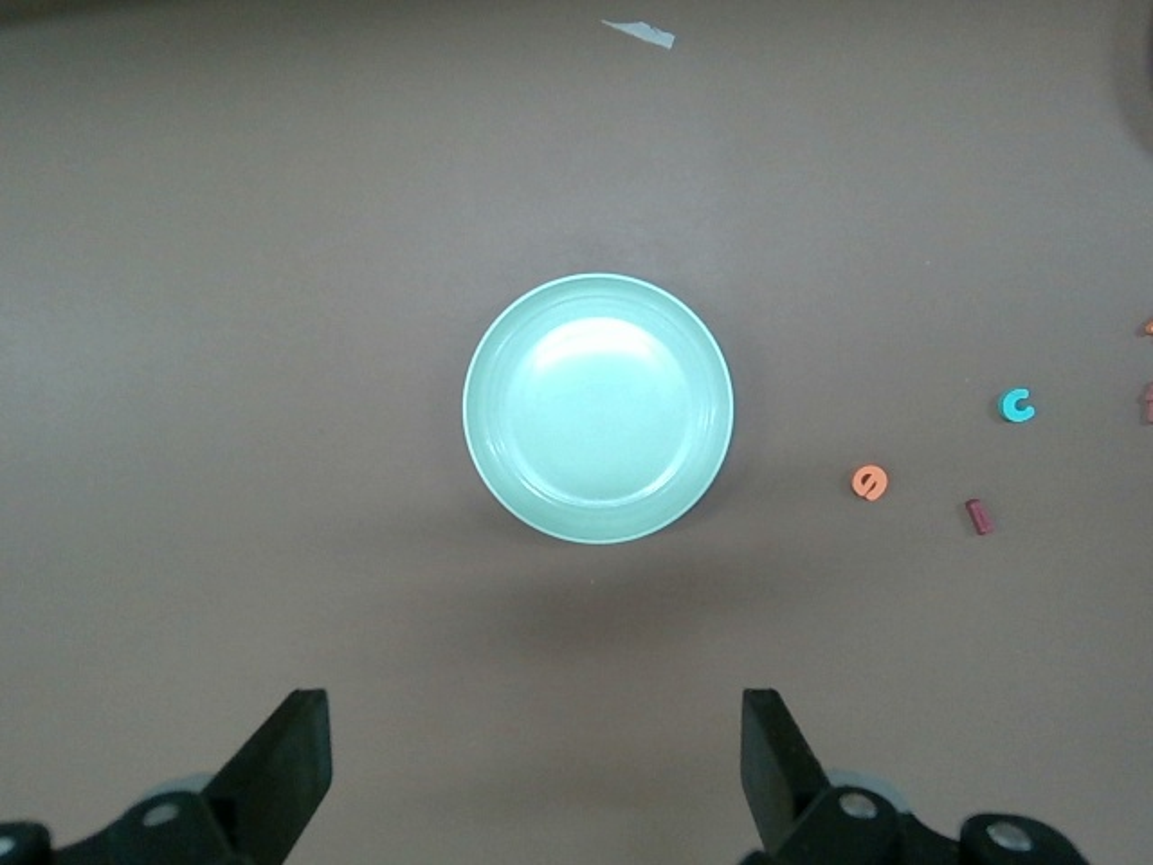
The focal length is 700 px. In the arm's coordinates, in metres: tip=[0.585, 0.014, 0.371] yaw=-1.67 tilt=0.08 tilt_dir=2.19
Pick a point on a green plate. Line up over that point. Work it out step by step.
Green plate: pixel (600, 406)
Spot straight below the gripper: (597, 453)
Offset right in the image ≈ 0.003 m
Offset up in the image ≈ 0.036 m
Image right, in the arm's axes = (cos(yaw), sin(yaw)) = (cos(-1.67), sin(-1.67)) = (-0.099, -0.995)
Image up, in the arm's axes = (-sin(yaw), cos(yaw)) = (0.995, -0.099)
Move = offset right · image right + offset up · image up = 0.003 · (-0.099, -0.995) + 0.036 · (0.995, -0.099) = (0.036, -0.007) m
Goal = tip + move = (0.585, 0.014) + (0.036, -0.007) = (0.621, 0.007) m
Distance to move = √(0.036² + (-0.007)²) = 0.037 m
Lined up before moving (within 0.02 m)? 0.037 ≥ 0.02, so no
